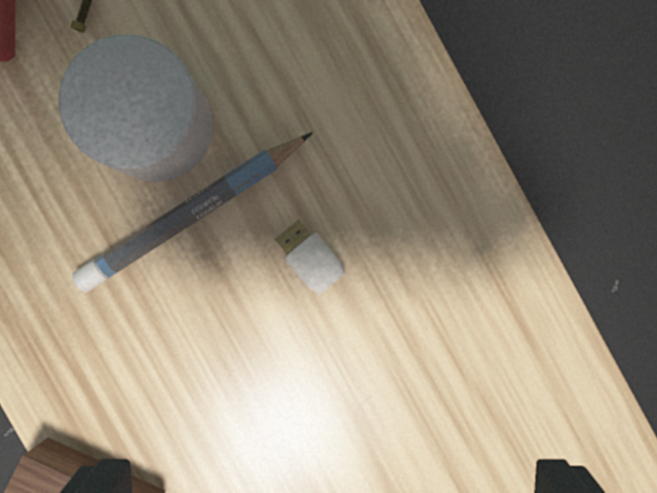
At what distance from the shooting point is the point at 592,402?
0.898 ft

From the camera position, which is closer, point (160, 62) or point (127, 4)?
point (160, 62)

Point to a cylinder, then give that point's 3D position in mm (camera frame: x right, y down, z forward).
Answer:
(136,108), at (-72, -52, 223)

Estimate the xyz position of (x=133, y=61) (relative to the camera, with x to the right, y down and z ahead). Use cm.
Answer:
(-7.3, -7.0, 22.3)

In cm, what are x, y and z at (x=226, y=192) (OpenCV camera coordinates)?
(-4.5, -2.4, 25.8)

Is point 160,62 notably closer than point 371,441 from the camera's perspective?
Yes

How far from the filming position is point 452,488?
271 millimetres

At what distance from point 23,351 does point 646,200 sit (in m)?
0.30

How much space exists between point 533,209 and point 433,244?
0.05 m

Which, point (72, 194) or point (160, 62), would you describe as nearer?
point (160, 62)

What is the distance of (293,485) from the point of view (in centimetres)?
26.8

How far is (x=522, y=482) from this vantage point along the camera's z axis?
0.893 feet

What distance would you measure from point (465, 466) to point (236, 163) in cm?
17.5

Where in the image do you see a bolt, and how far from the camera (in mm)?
[81,16], 261 mm

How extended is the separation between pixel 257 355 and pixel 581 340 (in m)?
0.15

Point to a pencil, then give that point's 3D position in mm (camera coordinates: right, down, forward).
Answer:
(184, 215), at (-63, -14, 257)

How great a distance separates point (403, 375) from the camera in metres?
0.27

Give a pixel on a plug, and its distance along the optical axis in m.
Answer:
(310, 258), 0.261 m

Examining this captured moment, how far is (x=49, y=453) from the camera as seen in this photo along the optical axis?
0.25m

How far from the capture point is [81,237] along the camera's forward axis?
0.27 metres

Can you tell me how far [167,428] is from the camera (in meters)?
0.27
